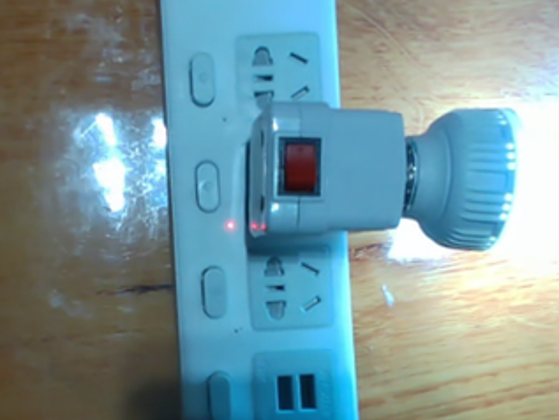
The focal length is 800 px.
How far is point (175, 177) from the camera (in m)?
0.319
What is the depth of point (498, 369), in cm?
35.1
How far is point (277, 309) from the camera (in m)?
0.319
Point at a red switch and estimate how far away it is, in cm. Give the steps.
Position in the image: (302, 157)
Edge pixels: (300, 143), (300, 193)
Size in the image = 193 - 143 = 50 px
Physical size ≈ 1.6 cm
Distance from the camera = focal length × physical size / size in the image = 800 × 1.6 / 50 = 25.6 cm
